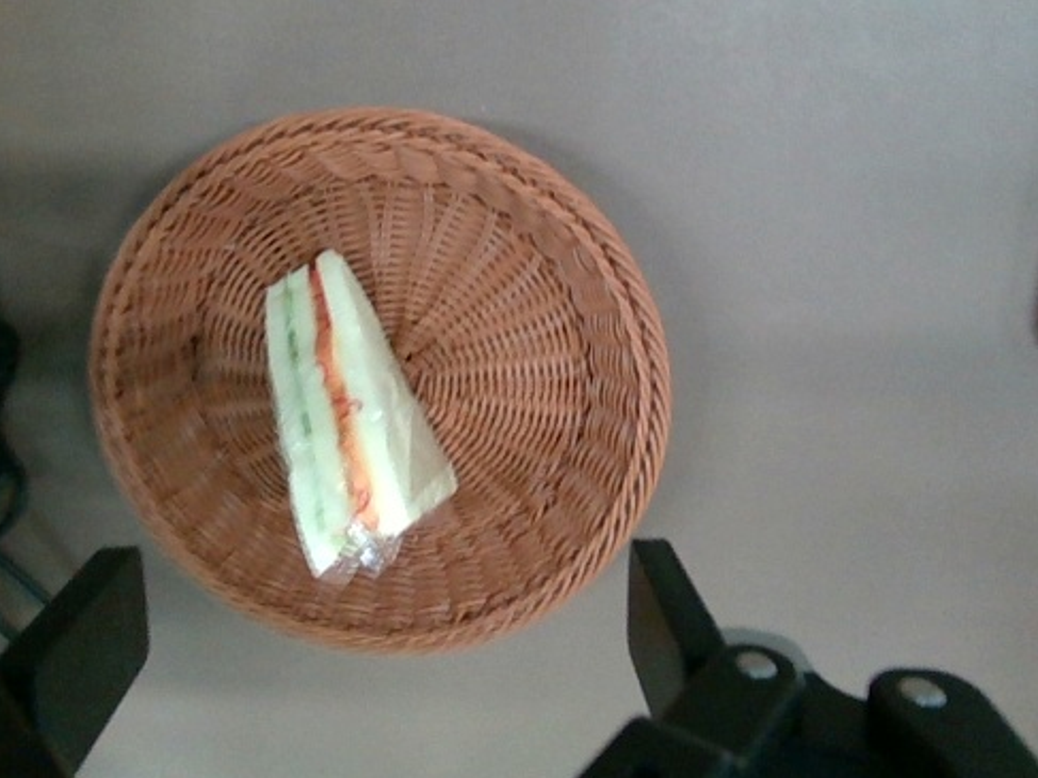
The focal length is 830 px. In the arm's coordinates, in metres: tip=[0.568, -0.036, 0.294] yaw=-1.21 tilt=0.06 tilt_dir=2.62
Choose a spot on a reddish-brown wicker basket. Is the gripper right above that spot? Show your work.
Reddish-brown wicker basket: at (510, 297)
Spot straight below the gripper: (499, 272)
Gap right in the image ≈ 0.005 m
Gap up in the image ≈ -0.014 m
Image right, in the arm's axes = (cos(yaw), sin(yaw)) = (cos(-1.21), sin(-1.21)) = (0.353, -0.936)
Image up, in the arm's axes = (-sin(yaw), cos(yaw)) = (0.936, 0.353)
Move = gap right * image right + gap up * image up = 0.005 * (0.353, -0.936) + (-0.014) * (0.936, 0.353) = (-0.011, -0.010) m
New position = tip + move = (0.568, -0.036) + (-0.011, -0.010) = (0.557, -0.046) m
Distance to move = sqrt((-0.011)^2 + (-0.010)^2) = 0.015 m
Lined up (within 0.02 m)? 0.015 < 0.02, so yes
